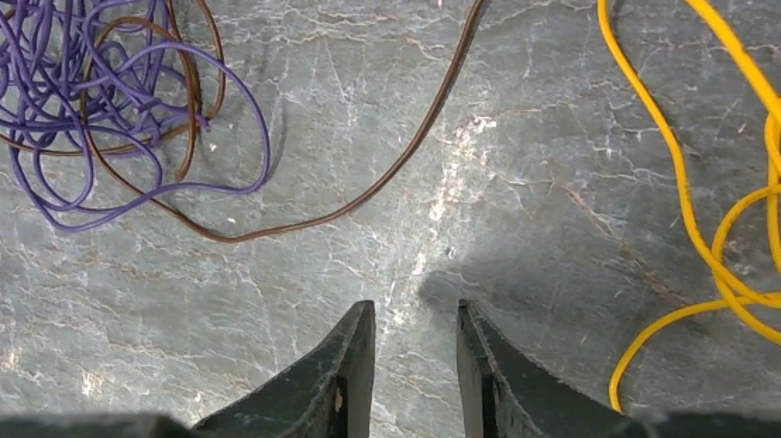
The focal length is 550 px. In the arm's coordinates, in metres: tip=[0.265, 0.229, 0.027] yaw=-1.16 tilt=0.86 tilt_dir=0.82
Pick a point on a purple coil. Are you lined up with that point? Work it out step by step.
Purple coil: at (65, 68)
Where the gripper would land if it went straight down: (436, 304)
Offset right in the picture ≈ -0.136 m
Offset up in the picture ≈ 0.078 m
Picture right, in the arm's axes = (cos(yaw), sin(yaw)) = (cos(-1.16), sin(-1.16)) = (0.399, -0.917)
Picture up, in the arm's axes = (-sin(yaw), cos(yaw)) = (0.917, 0.399)
Move = offset right × picture right + offset up × picture up = -0.136 × (0.399, -0.917) + 0.078 × (0.917, 0.399) = (0.017, 0.156) m
Goal = tip + move = (0.265, 0.229) + (0.017, 0.156) = (0.282, 0.385) m
Length of the move = √(0.017² + 0.156²) = 0.157 m
Lined up (within 0.02 m)? 0.157 ≥ 0.02, so no
